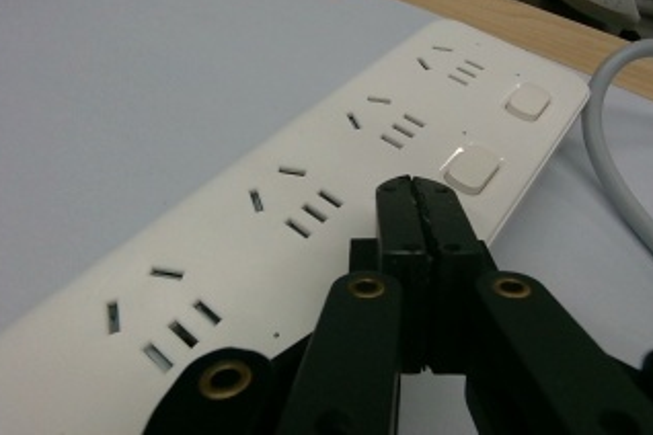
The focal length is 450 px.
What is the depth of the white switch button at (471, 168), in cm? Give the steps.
Real size ≈ 1.2 cm
Opposite edges: (454, 156), (487, 180)
Apparent size = sqrt((487 - 454)^2 + (180 - 156)^2) = 41 px
Depth = focal length * real size / apparent size = 450 * 1.2 / 41 = 13.2 cm
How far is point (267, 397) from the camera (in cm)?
5.2
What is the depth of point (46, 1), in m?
0.224
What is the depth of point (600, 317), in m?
0.136
